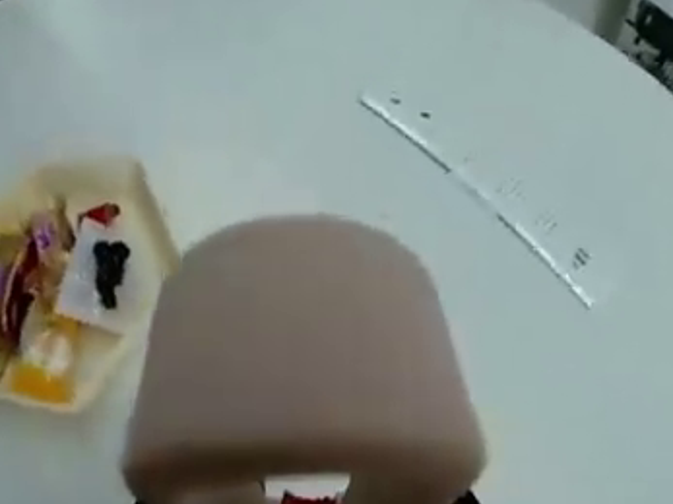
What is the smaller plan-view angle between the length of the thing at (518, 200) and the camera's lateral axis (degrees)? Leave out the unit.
51
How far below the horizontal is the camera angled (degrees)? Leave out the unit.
57
